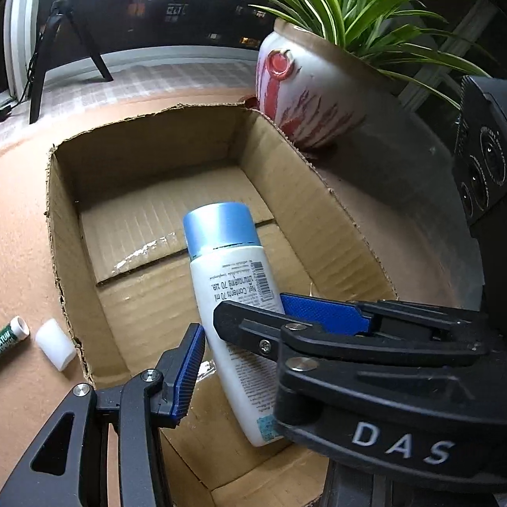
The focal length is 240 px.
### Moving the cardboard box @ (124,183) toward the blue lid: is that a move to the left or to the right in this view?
Right

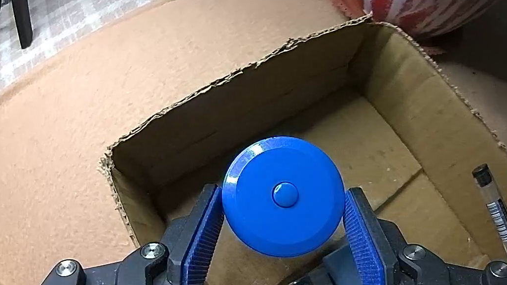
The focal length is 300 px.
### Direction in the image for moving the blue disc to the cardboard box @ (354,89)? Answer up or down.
Up

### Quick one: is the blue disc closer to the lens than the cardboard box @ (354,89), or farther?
Closer

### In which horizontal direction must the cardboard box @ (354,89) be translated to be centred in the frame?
Left

